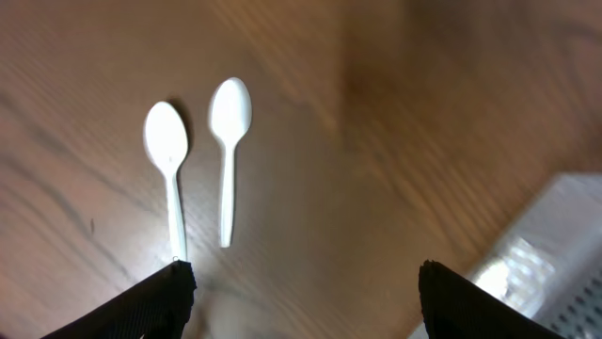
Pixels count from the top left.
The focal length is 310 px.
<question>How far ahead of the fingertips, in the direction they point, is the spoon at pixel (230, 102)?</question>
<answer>Close to 22.4 centimetres.</answer>
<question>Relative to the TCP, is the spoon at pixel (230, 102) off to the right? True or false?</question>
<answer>false</answer>
